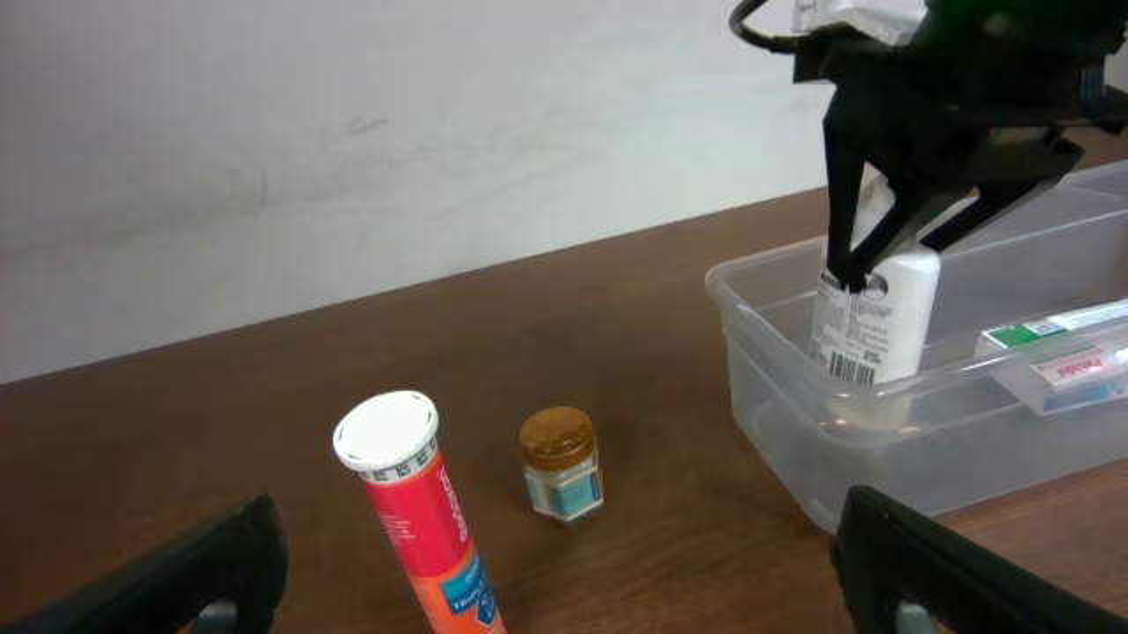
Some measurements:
### Seen from the camera, does reaching the white bottle located at [871, 324] from its left put the hand between the white cap located at [390, 425] and the white bottle located at [871, 324]?
yes

### Trimming the image from the top edge downward, which of the white bottle located at [871, 324] or the white cap located at [390, 425] stays visible longer?
the white cap

### Scanning upward from the bottom edge of the image, which of the white bottle located at [871, 324] or the white cap located at [390, 425] do you hit first?
the white cap

### Working leftmost-first in the camera view, which should be grasped before the other, the white cap located at [390, 425] or the white bottle located at [871, 324]?
the white cap

